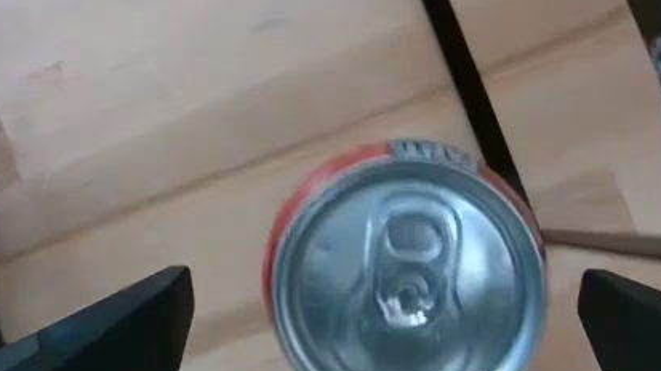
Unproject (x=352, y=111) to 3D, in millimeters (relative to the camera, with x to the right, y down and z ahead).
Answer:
(10, -32, 227)

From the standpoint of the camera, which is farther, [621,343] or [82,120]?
[82,120]

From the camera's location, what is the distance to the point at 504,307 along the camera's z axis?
10.0 cm

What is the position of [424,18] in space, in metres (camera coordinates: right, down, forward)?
(0.041, -0.072, 0.225)

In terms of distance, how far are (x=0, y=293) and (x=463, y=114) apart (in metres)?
0.227

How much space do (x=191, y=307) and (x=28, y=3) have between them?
209 millimetres

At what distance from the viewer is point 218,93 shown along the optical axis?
0.768 feet

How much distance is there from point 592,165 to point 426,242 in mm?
147

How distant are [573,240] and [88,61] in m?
0.230

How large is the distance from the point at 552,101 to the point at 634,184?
49 millimetres

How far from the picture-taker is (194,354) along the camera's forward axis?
231 mm

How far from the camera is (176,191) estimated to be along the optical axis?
0.770ft

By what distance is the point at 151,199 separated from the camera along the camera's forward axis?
236mm

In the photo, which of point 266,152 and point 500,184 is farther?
point 266,152

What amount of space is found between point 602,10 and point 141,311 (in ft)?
0.716

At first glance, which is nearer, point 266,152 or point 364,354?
point 364,354

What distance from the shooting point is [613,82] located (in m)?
0.215

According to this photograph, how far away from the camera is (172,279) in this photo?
0.098m

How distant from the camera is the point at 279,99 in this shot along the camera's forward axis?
0.231 metres

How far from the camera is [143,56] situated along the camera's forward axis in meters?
0.239

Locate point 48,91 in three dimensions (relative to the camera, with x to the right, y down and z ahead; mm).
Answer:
(-131, -43, 243)
